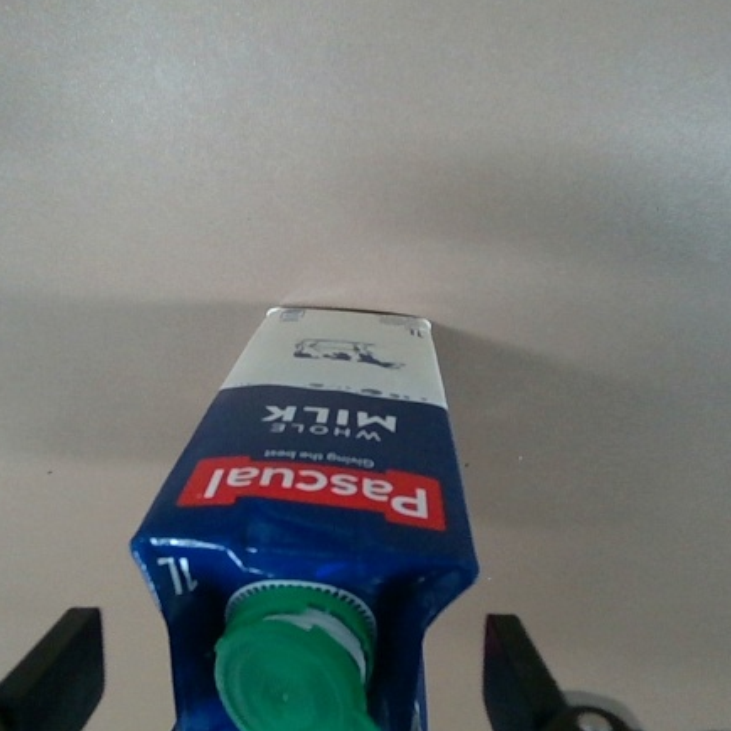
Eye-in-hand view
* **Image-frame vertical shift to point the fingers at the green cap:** up
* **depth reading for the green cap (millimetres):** 114
